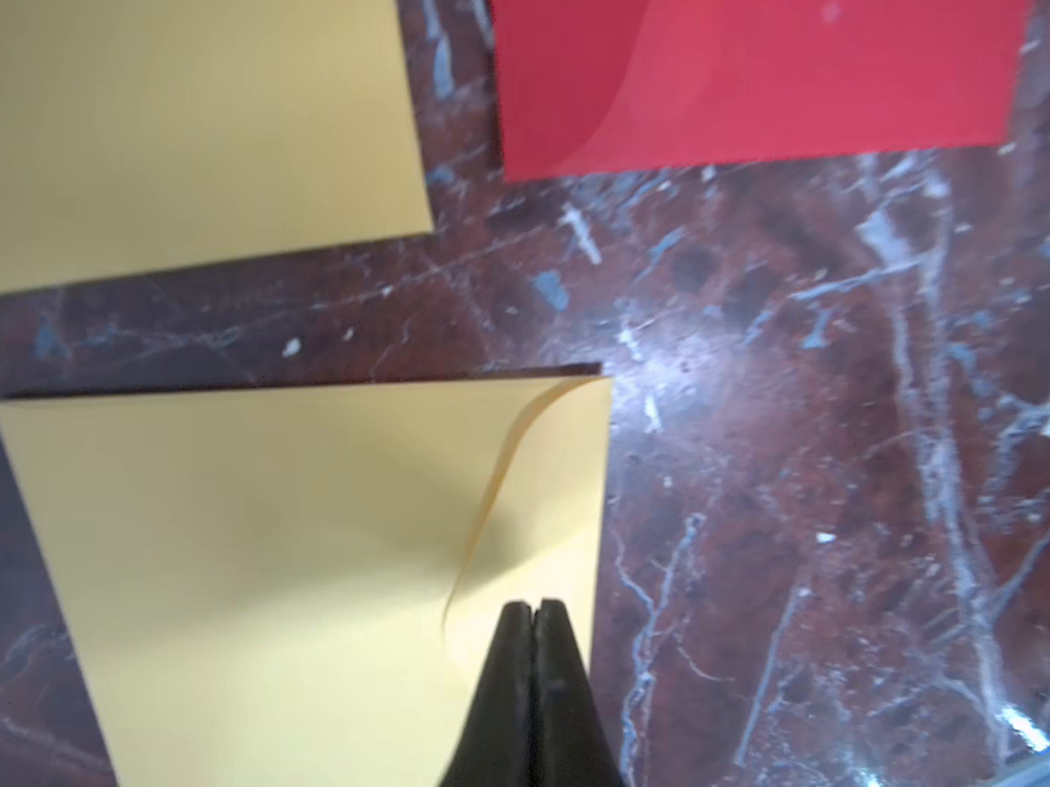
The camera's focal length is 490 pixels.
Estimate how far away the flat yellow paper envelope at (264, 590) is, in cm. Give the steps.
True span ≈ 11.2 cm
Edge pixels: (58, 600), (596, 576)
Apparent span = √((596 - 58)² + (600 - 576)²) = 539 px
Distance from the camera = focal length · true span / apparent span = 490 · 11.2 / 539 = 10.2 cm
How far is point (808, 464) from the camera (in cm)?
12.4
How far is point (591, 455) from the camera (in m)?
0.109
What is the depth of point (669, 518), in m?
0.120
